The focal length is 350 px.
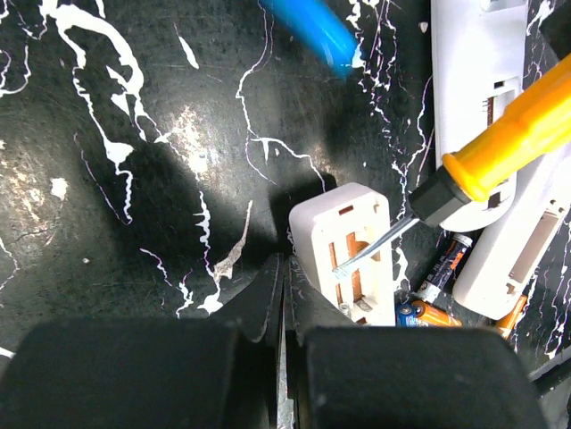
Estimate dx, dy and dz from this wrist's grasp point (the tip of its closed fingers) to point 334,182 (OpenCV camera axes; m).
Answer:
(0.023, -0.035, 0.004)

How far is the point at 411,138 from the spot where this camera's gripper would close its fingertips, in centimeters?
8.5

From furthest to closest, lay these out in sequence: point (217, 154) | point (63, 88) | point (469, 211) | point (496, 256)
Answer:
point (496, 256) → point (469, 211) → point (217, 154) → point (63, 88)

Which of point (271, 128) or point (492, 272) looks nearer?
point (271, 128)

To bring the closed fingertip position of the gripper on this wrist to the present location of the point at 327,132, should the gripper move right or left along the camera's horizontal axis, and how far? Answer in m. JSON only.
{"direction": "right", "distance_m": 0.019}

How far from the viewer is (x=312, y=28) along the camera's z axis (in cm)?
12.7

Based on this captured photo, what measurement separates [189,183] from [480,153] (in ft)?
0.31

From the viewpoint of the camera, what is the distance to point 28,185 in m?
0.10

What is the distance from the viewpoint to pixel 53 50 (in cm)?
9.7

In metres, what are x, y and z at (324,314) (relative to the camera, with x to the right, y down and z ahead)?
(0.009, 0.023, 0.083)

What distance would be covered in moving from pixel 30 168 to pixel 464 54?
0.16m

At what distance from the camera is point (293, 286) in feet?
0.34

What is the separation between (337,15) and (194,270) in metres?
0.11

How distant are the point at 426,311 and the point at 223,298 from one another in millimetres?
119

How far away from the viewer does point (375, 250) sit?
0.13 m

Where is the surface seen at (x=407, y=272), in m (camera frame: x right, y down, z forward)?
(0.067, 0.030, 0.192)

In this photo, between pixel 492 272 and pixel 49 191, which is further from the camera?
pixel 492 272

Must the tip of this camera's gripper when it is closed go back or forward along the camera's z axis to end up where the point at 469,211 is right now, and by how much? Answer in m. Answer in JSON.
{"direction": "forward", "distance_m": 0.024}

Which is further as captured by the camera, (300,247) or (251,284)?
(300,247)

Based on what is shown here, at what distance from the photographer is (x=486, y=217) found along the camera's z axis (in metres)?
0.18

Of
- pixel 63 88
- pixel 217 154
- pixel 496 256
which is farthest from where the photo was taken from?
pixel 496 256

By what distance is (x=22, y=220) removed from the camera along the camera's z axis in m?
0.11

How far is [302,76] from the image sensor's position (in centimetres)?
13.2

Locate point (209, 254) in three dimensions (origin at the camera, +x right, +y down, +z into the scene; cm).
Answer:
(-3.1, 1.4, 13.7)

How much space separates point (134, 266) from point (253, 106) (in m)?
0.07

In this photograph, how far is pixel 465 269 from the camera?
0.21 metres

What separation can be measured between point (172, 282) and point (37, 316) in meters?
0.04
